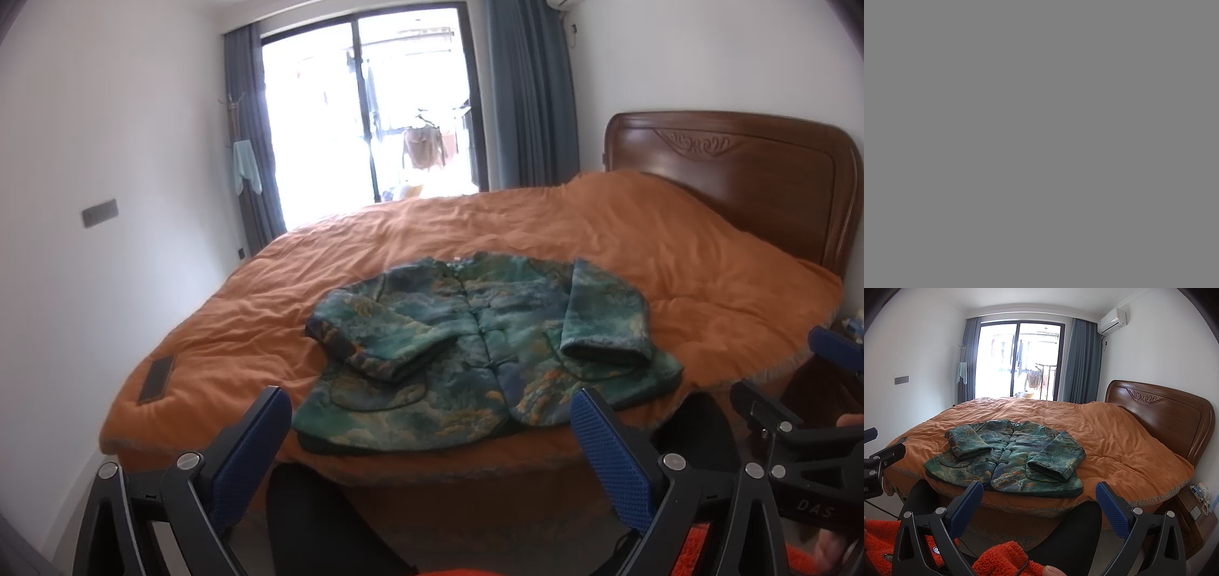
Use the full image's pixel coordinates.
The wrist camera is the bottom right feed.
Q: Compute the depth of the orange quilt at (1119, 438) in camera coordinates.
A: about 0.85m
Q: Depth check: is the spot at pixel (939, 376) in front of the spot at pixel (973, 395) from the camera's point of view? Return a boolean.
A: true
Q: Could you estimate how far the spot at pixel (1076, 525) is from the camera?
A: about 0.32m
